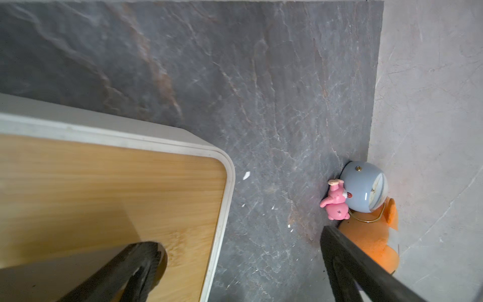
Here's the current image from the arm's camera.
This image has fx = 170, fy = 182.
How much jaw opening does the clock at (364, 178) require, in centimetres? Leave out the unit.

8.1

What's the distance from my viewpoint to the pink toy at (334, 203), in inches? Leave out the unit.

11.6

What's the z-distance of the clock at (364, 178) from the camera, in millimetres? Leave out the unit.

293

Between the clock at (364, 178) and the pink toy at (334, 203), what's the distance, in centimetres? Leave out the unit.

6.6

